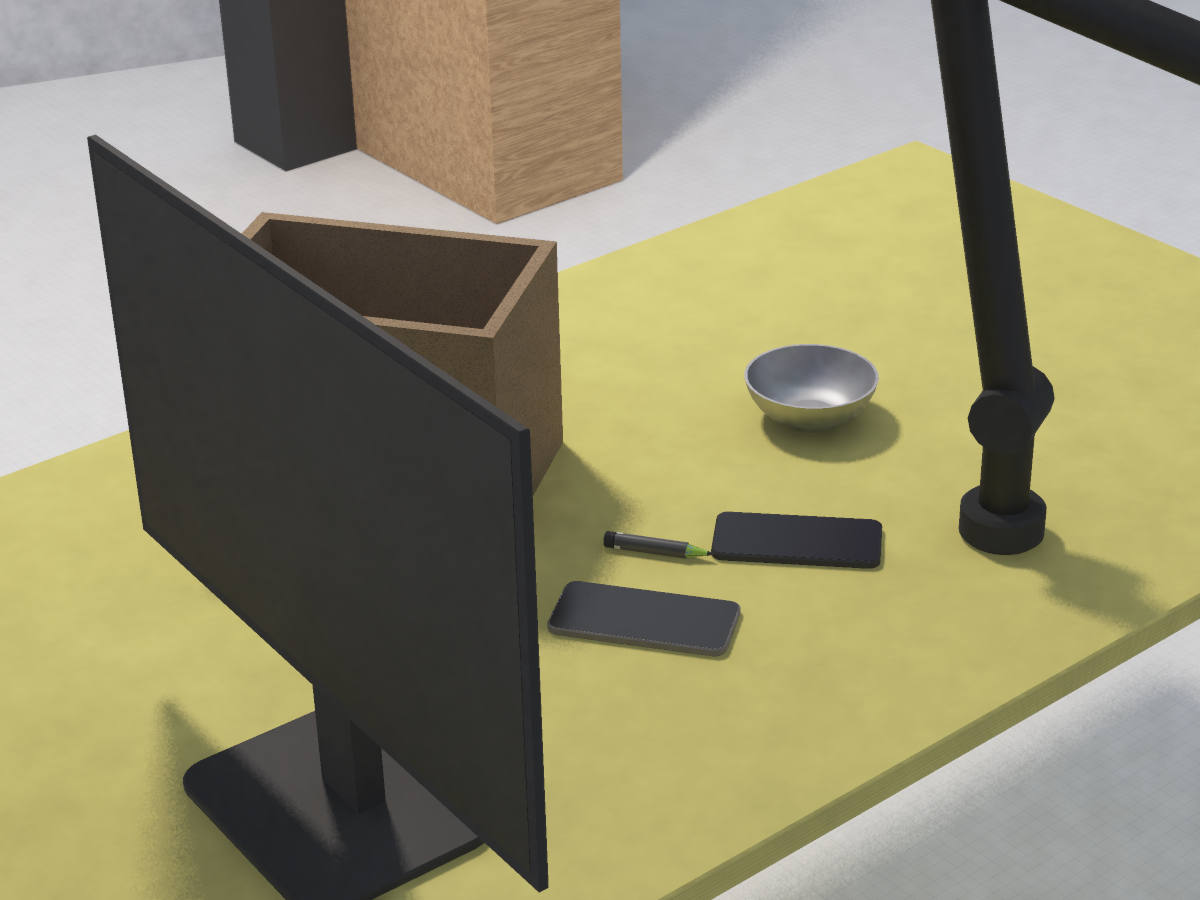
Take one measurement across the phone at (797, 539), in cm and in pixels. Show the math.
Physical span ≈ 15.4 cm
Edges: (713, 535), (880, 544)
Apparent span = √((880 − 713)² + (544 − 535)²) = 167 px
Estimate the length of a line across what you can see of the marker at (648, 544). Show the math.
Physical span ≈ 10.2 cm
Edges: (604, 538), (714, 554)
Apparent span = √((714 − 604)² + (554 − 538)²) = 111 px
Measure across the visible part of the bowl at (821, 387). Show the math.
Physical span ≈ 12.8 cm
Edges: (747, 387), (875, 387)
Apparent span = 875 − 747 = 128 px
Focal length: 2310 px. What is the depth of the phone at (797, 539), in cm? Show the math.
Depth = focal length × physical span / apparent span = 2310 × 15.4 / 167 = 213.0 cm
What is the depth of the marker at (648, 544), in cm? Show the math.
Depth = focal length × physical span / apparent span = 2310 × 10.2 / 111 = 212.3 cm
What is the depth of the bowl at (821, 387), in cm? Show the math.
Depth = focal length × physical span / apparent span = 2310 × 12.8 / 128 = 231.0 cm
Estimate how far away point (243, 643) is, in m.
2.007
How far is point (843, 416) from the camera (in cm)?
226.5
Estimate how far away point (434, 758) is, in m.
1.615
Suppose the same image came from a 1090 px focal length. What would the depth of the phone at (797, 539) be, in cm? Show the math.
Depth = focal length × physical span / apparent span = 1090 × 15.4 / 167 = 100.5 cm
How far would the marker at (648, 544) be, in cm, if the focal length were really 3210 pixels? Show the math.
Depth = focal length × physical span / apparent span = 3210 × 10.2 / 111 = 295.0 cm
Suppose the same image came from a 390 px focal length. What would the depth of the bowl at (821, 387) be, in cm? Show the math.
Depth = focal length × physical span / apparent span = 390 × 12.8 / 128 = 39.0 cm
